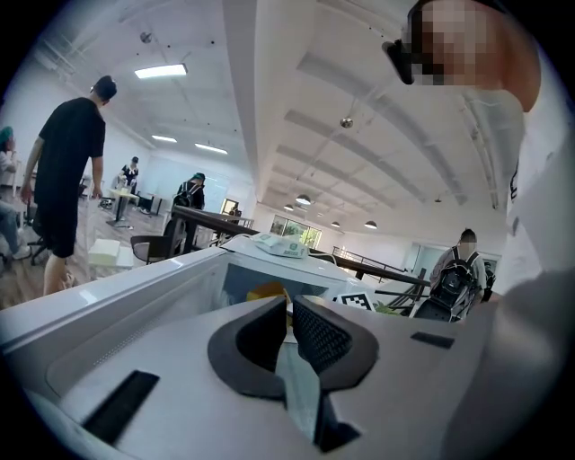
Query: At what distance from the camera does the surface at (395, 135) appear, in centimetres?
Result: It's about 213.7 cm away.
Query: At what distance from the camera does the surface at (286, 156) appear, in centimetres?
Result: It's about 465.7 cm away.
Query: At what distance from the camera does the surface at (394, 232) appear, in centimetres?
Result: It's about 509.9 cm away.
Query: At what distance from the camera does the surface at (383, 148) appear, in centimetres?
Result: It's about 272.9 cm away.
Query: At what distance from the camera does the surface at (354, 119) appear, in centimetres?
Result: It's about 225.5 cm away.
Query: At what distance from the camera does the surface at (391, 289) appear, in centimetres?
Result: It's about 321.5 cm away.
